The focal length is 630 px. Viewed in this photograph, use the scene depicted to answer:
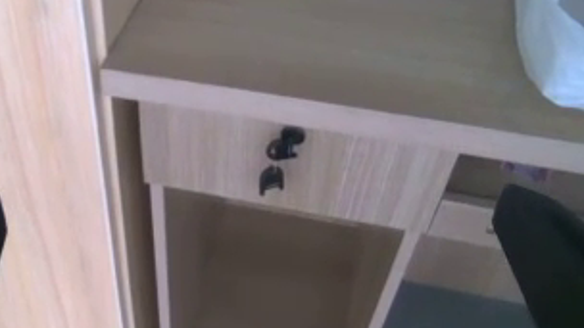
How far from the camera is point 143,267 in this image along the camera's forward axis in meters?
0.784

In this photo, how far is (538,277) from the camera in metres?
0.123

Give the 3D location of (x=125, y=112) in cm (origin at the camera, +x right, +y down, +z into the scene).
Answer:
(-16.3, -5.0, 60.8)

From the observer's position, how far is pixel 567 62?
50.6 centimetres

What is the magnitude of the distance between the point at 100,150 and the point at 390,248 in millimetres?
337

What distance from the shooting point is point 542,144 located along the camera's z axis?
54.0cm

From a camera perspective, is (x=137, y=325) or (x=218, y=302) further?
(x=218, y=302)

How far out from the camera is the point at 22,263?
745 mm

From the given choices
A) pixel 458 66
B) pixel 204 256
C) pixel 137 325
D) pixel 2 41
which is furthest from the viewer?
pixel 204 256

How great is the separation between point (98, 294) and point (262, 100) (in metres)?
0.381

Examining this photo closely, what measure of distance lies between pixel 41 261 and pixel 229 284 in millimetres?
406

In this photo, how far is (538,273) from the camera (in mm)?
123

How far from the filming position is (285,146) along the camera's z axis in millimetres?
566

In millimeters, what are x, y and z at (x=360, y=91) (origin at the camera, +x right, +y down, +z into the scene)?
(55, -59, 558)

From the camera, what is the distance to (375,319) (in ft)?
2.504

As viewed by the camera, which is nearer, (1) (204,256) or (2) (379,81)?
(2) (379,81)

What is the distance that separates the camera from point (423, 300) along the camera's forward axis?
1221 millimetres

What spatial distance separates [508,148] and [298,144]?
0.169 m

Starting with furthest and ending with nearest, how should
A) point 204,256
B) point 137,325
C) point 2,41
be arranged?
point 204,256
point 137,325
point 2,41

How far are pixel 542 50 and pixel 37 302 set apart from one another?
0.653 meters

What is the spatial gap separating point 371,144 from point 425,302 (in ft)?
2.378

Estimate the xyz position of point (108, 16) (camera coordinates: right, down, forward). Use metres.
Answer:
(-0.159, -0.127, 0.544)

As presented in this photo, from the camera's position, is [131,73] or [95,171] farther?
[95,171]
